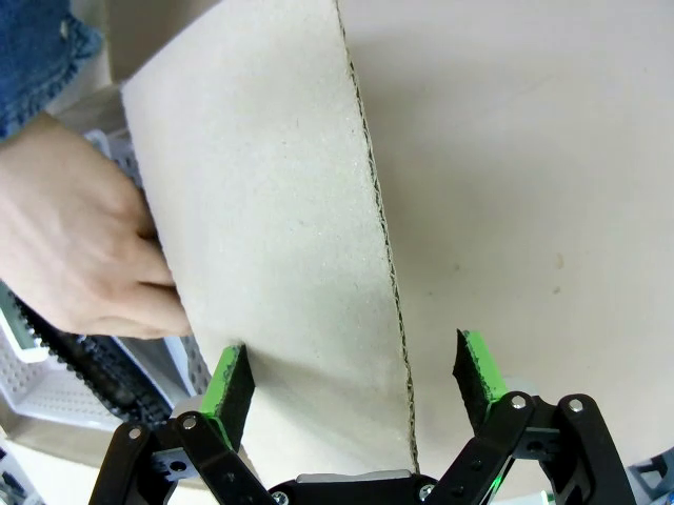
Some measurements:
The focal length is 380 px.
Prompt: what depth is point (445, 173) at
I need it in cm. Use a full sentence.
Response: The z-distance from the camera to point (445, 173) is 23.4 cm.

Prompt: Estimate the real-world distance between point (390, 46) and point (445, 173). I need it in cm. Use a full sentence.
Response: Taking depth into account, point (390, 46) and point (445, 173) are 8.8 cm apart.

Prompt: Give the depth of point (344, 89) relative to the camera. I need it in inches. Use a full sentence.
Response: From where the picture was taken, point (344, 89) is about 3.5 in away.

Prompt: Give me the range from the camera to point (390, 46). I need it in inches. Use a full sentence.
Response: Point (390, 46) lies at roughly 8.3 in from the camera.

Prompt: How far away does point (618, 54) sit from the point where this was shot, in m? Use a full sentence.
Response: Point (618, 54) appears at a camera distance of 0.184 m.

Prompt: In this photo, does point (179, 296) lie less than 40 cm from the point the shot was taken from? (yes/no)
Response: Yes

